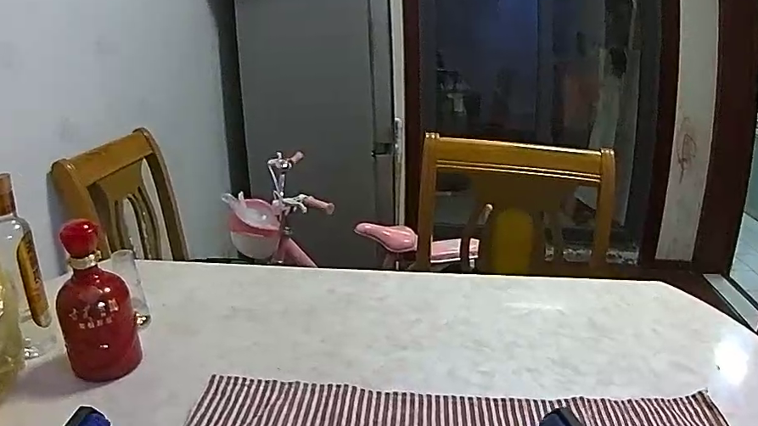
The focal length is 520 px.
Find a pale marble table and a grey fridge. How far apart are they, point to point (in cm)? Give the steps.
Pale marble table: pixel (407, 324), depth ≈ 70.7 cm
Grey fridge: pixel (311, 98), depth ≈ 185.4 cm
Gap in the image plane ≈ 70.6 cm
Depth gap = 185.4 - 70.7 = 114.7 cm
Straight-line distance = sqrt(gap in the image plane^2 + depth gap^2) = sqrt(70.6^2 + 114.7^2) = 134.7 cm
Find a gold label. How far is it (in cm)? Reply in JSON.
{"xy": [17, 264], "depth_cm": 59.1}
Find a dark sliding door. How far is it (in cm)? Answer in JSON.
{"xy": [535, 30], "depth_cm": 236.3}
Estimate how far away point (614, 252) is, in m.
2.740
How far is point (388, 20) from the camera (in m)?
1.713
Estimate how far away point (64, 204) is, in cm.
101.7
